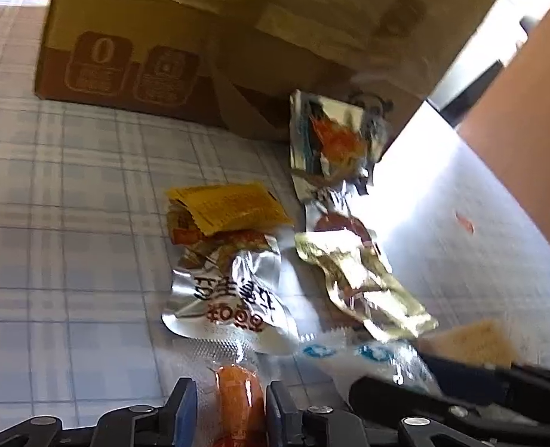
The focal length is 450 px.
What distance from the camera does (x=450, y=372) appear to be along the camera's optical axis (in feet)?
0.655

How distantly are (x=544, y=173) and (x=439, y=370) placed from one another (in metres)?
0.544

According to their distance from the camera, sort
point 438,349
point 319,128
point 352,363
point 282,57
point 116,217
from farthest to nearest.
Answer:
1. point 319,128
2. point 282,57
3. point 438,349
4. point 116,217
5. point 352,363

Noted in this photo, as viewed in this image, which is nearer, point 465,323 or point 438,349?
point 438,349

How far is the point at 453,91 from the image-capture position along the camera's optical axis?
139.4cm

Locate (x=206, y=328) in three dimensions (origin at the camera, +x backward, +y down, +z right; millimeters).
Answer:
(-185, 44, -29)

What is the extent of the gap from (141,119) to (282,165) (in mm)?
105

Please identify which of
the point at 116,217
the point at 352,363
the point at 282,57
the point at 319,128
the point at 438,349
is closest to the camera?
the point at 352,363

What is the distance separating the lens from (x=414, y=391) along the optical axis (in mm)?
155

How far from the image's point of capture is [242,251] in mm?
222

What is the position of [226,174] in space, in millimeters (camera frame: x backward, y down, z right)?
(-285, -32, -31)

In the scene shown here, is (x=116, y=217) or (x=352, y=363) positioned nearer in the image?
(x=352, y=363)

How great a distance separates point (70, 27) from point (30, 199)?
10.9cm

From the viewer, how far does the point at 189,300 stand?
0.191 meters

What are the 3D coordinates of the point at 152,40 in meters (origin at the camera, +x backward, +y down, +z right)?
(-0.251, -0.114, -0.071)

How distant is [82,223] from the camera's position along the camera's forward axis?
0.660 ft

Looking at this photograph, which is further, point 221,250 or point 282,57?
point 282,57

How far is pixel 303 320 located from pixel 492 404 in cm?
11.0

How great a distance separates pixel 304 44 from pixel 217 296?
0.181m

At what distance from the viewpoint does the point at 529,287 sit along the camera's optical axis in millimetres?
407

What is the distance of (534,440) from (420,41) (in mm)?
281

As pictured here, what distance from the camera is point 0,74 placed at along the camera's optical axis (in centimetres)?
25.6

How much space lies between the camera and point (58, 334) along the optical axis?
0.513 feet
